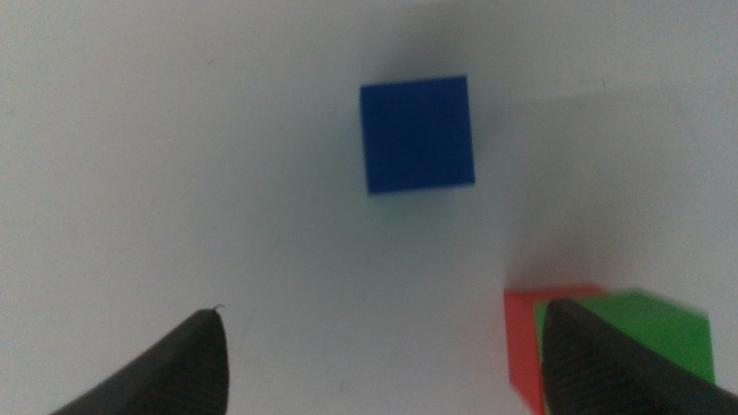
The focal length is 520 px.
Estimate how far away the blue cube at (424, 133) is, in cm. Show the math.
Real size ≈ 4.9 cm
Edge pixels: (363, 139), (470, 130)
Size in pixels = √((470 − 363)² + (139 − 130)²) = 107 px
Distance from the camera = focal length × real size ÷ size in pixels = 520 × 4.9 ÷ 107 = 23.8 cm
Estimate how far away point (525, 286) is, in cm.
28.0
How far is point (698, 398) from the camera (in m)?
0.075
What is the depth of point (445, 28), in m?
0.276
